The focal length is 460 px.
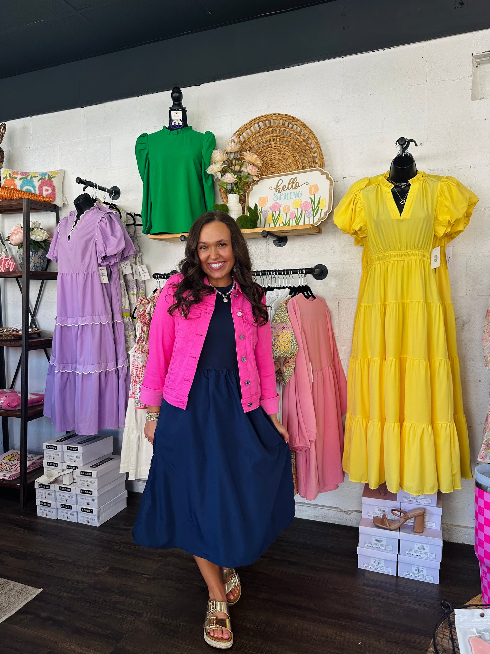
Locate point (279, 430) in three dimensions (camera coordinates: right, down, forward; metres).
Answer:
(0.15, 0.44, 1.97)

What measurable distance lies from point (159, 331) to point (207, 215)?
503 mm

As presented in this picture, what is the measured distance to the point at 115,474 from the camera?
2898 mm

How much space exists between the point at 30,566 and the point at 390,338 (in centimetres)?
208

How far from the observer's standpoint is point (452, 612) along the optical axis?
1.09 meters

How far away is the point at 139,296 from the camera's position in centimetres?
301

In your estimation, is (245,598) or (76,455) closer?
(245,598)

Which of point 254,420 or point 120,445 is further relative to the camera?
point 120,445

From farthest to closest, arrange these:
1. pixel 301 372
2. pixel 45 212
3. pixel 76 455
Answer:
1. pixel 45 212
2. pixel 76 455
3. pixel 301 372

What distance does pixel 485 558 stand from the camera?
1.84m

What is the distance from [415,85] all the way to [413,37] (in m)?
0.24

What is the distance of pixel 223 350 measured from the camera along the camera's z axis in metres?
1.85

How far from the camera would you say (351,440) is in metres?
2.34

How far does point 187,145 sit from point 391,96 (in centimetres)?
119

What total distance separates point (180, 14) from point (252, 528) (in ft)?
9.07

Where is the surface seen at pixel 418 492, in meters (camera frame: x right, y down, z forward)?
(0.80, 0.76, 2.12)

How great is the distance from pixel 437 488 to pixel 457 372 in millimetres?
564

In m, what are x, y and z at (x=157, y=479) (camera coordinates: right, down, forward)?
(-0.35, 0.61, 1.86)

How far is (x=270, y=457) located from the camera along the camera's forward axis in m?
1.86

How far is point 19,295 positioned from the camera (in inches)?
140

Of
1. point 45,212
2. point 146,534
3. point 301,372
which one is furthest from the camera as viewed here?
point 45,212

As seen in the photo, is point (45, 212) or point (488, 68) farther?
point (45, 212)

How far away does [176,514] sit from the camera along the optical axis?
6.07 feet
